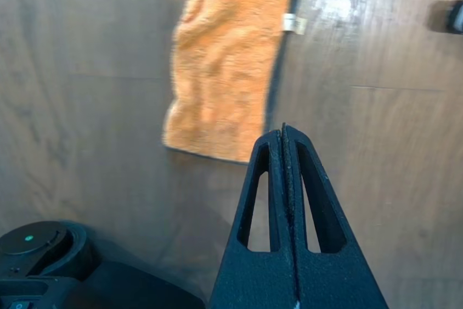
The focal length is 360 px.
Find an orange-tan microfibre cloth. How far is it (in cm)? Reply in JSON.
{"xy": [228, 33], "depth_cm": 43.7}
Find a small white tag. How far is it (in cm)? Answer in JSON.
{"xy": [294, 22], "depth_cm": 42.8}
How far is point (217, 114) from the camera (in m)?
0.473
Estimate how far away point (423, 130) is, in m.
0.484
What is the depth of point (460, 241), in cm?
54.9
